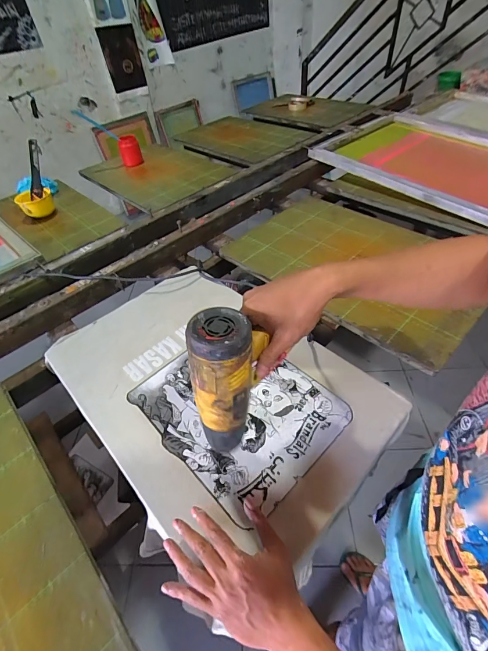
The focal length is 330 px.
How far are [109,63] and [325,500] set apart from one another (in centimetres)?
278.4

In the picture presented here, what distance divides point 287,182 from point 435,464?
95.4 cm

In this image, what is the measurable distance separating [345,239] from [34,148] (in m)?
1.079

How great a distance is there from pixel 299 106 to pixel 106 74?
56.59 inches

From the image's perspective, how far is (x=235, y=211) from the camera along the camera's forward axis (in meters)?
0.974

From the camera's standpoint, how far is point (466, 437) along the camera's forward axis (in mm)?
331

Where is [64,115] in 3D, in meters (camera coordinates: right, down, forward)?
(-1.245, -1.454, 2.257)

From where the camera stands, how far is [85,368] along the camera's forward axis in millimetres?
645

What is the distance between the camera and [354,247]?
85.4cm

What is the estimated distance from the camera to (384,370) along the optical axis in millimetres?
1677

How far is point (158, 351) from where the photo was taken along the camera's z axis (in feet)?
2.174

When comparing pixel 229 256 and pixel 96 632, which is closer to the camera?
pixel 96 632

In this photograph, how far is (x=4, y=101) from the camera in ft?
6.651

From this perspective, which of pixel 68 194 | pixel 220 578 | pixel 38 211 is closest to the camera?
pixel 220 578

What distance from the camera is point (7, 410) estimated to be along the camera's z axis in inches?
23.27

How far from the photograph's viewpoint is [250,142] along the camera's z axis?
142.1 cm

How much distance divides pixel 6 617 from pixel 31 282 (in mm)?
649

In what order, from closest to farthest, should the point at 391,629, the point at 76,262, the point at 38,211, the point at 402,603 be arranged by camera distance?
the point at 402,603
the point at 391,629
the point at 76,262
the point at 38,211

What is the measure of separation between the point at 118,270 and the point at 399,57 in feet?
8.028

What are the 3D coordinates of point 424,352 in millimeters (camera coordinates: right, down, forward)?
(334, 50, 603)

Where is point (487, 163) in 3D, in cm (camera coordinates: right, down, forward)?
(84.9, -56.5, 113.8)

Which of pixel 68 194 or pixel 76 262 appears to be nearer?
pixel 76 262
